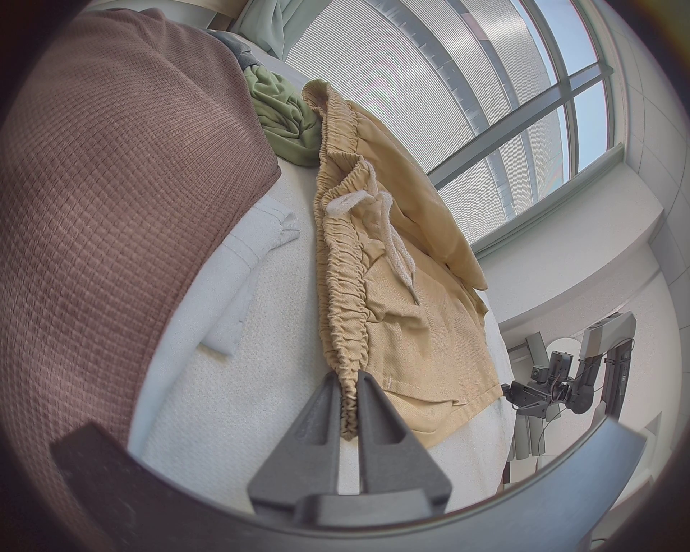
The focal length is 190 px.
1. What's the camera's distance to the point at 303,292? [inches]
3.7 inches
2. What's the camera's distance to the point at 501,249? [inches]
63.8 inches
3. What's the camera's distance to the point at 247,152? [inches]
3.5 inches
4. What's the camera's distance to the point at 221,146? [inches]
2.6 inches
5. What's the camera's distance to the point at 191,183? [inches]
2.0 inches
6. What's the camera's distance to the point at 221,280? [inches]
2.4 inches
